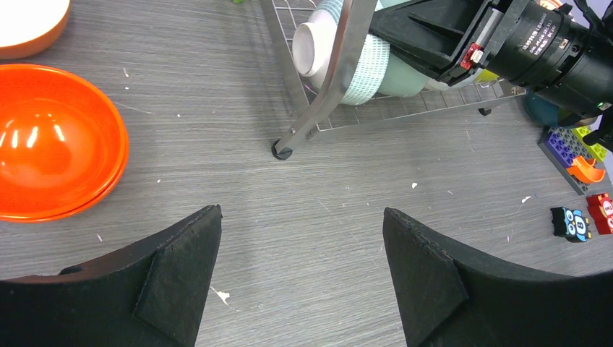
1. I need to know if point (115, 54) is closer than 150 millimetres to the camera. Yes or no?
No
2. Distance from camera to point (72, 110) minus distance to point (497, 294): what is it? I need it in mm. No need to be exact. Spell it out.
One hundred ninety millimetres
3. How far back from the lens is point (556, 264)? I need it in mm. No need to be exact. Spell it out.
Four hundred ninety-seven millimetres
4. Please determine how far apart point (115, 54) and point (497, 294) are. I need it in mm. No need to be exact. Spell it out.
Three hundred seventy-six millimetres
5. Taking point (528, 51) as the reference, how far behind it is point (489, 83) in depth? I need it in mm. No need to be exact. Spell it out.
Three hundred four millimetres
